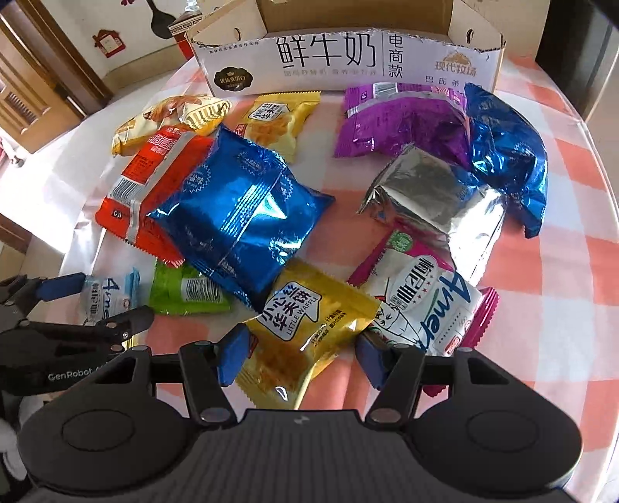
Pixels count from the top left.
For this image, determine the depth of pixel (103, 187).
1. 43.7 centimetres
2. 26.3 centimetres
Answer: 2
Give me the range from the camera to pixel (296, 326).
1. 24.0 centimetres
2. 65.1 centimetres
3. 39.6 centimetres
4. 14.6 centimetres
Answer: 4
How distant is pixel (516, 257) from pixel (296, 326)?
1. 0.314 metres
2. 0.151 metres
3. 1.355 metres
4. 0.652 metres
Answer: 2
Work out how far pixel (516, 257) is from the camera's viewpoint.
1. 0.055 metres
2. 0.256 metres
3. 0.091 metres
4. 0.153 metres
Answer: 4
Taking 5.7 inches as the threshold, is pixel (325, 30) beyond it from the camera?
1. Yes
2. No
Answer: 1
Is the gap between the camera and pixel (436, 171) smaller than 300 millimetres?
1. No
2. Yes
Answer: 2
